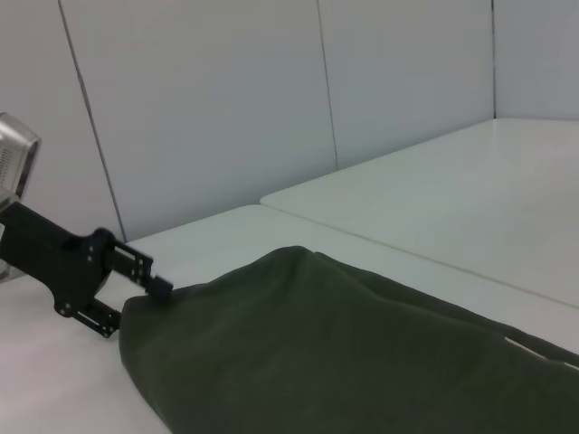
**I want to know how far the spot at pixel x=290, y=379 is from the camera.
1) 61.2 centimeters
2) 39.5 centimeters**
2

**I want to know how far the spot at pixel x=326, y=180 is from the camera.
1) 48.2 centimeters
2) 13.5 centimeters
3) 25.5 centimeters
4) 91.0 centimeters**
4

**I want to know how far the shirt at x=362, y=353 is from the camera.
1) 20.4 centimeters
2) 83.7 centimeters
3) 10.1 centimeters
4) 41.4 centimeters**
4

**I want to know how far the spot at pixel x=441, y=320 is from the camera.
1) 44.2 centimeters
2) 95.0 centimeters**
1

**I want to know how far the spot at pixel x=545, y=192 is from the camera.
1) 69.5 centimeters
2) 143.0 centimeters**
1

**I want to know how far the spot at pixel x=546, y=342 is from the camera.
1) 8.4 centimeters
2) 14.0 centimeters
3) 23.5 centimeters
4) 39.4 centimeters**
4

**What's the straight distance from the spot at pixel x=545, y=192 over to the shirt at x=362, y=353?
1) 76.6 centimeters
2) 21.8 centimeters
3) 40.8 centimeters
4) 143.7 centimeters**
3

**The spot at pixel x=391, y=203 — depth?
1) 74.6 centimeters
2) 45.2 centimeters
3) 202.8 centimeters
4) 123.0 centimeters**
1

